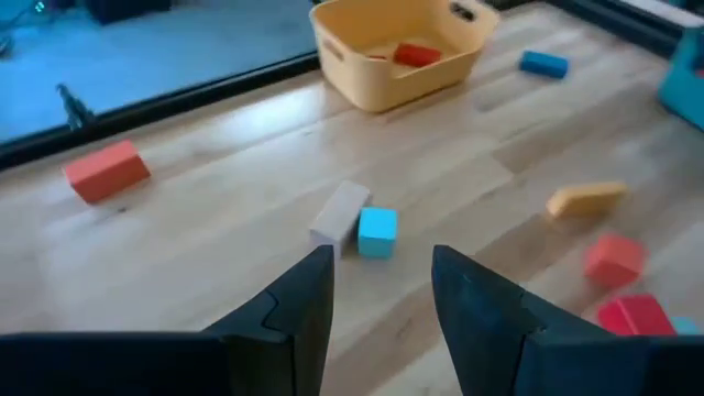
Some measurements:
Give me the range from the camera to the small orange cube at column 111, row 169. [millimeters] 328 millimeters
Does aligning the hand with the small orange cube at column 111, row 169 involve moving right? nope
Quick one: fingertip distance to the teal block at column 375, row 238? [millimeters] 179 millimeters
